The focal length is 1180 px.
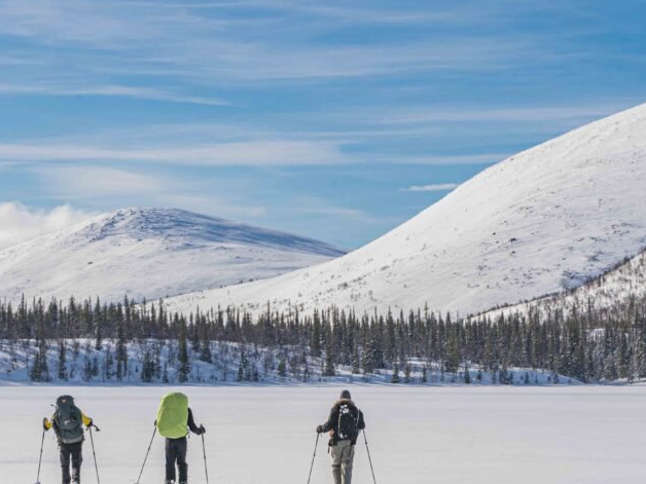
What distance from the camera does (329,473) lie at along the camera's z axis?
33752 mm

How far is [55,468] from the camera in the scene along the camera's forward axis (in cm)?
3445

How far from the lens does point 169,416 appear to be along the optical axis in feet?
93.4

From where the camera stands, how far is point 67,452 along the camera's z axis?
90.5ft

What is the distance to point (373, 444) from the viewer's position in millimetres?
45702

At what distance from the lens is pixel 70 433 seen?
27733 mm

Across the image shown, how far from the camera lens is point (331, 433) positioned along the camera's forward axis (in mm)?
28962

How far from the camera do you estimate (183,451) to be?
27.9 meters

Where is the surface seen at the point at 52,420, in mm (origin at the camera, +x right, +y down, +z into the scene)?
(-6528, 4339, 28329)

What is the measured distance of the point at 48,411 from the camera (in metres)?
75.7
